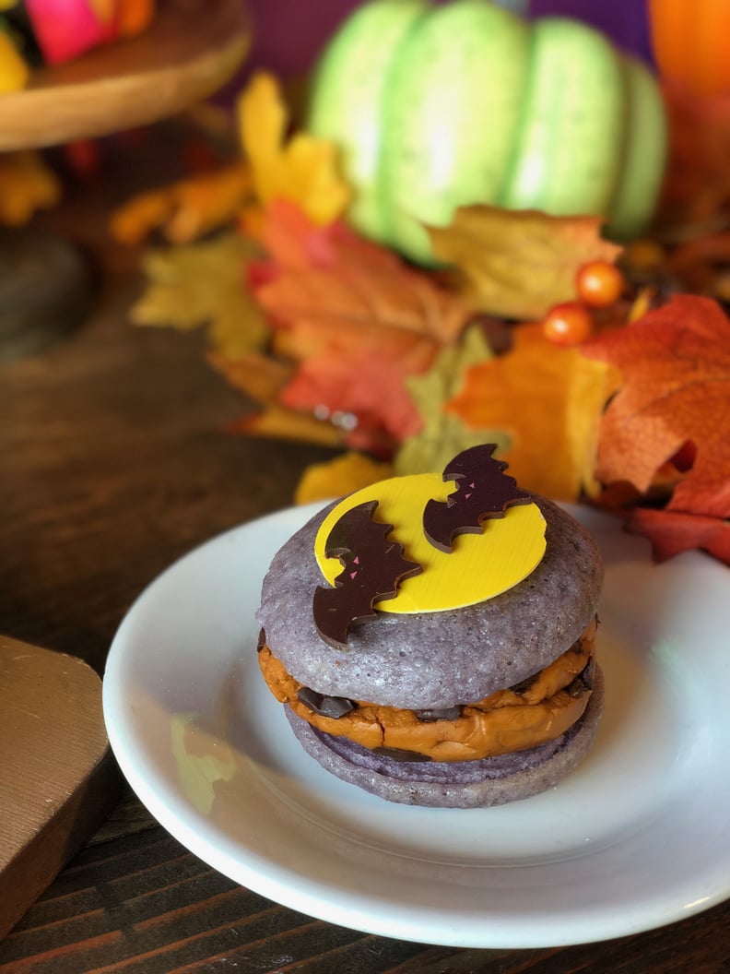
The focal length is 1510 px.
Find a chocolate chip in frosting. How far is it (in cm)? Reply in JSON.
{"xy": [324, 703], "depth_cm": 34.5}
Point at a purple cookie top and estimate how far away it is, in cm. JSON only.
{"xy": [435, 637], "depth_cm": 33.6}
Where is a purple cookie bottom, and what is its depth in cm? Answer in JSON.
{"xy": [456, 775], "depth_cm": 35.4}
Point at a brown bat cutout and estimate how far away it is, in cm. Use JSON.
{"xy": [359, 573], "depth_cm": 34.4}
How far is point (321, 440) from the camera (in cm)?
52.7
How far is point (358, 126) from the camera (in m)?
0.560
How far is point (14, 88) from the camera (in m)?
0.509
